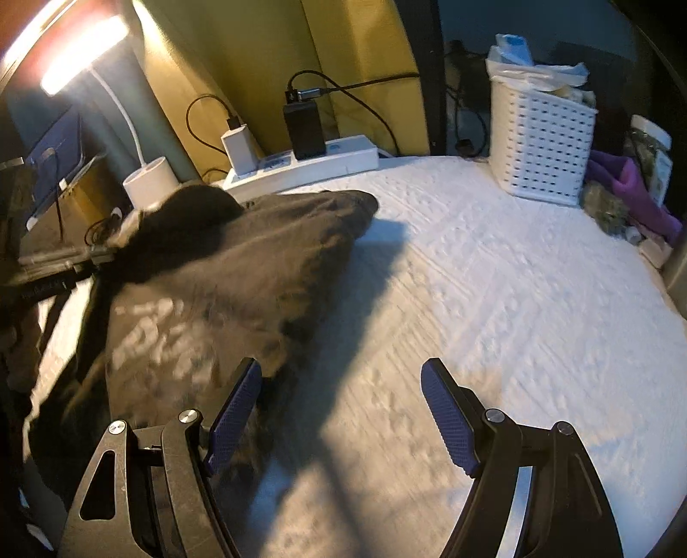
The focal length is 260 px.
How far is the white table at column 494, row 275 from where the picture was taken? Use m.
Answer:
Approximately 0.159 m.
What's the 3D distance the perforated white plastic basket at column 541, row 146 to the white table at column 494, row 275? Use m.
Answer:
Approximately 0.148 m.
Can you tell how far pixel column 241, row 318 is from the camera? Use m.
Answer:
Approximately 0.147 m.
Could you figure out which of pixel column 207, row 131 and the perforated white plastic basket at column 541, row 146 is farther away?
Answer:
Pixel column 207, row 131.
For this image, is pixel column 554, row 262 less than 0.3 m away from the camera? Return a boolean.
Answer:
True
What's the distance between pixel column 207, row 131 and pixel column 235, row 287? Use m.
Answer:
Approximately 0.275 m.
